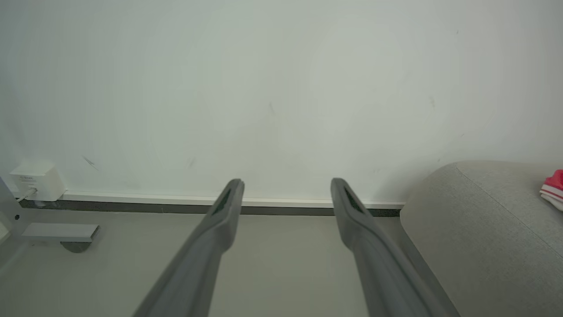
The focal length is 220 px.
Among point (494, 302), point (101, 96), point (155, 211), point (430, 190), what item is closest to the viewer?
point (494, 302)

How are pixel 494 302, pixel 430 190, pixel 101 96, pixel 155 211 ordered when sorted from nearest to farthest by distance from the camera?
pixel 494 302
pixel 101 96
pixel 430 190
pixel 155 211

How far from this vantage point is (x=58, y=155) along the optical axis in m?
0.53

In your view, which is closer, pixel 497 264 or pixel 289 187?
pixel 497 264

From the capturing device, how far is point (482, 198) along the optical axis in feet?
1.40

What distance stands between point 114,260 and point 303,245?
0.51 m

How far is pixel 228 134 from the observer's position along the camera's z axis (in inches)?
21.63

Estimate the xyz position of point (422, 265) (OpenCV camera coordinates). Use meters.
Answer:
(0.366, 0.253, 0.541)

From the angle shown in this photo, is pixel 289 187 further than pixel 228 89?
Yes

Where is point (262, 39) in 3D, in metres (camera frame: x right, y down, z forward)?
(-0.039, -0.266, 0.438)

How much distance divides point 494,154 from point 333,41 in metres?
0.67

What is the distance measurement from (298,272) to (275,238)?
12.3 centimetres

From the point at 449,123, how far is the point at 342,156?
317 mm

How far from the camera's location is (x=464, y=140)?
2.083 ft

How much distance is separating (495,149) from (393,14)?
577mm

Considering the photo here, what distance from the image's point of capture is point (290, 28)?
43.3cm

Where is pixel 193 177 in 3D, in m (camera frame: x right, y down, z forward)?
(-0.250, 0.028, 0.612)

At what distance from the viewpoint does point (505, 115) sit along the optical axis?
23.44 inches

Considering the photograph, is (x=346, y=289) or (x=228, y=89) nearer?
(x=228, y=89)

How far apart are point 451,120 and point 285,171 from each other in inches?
19.48

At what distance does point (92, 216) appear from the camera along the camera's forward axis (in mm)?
616

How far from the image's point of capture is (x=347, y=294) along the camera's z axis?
54.3cm

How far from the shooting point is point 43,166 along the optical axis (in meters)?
0.53
